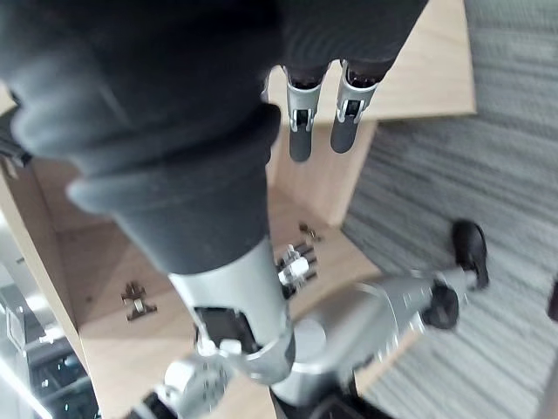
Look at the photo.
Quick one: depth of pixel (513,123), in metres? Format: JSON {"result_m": 0.542}
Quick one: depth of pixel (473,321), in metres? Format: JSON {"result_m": 0.680}
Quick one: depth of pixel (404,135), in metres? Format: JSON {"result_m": 0.721}
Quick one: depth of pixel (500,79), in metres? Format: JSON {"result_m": 0.541}
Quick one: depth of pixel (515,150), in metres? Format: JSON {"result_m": 0.549}
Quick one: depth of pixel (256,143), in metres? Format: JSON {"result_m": 0.061}
